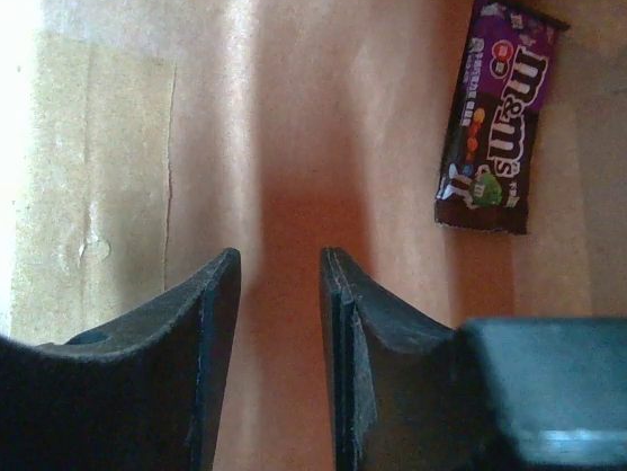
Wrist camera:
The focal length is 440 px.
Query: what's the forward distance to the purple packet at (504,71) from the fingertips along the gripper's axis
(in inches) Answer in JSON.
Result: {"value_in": 5.3}
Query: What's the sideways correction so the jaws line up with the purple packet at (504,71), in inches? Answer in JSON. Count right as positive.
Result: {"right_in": 4.9}
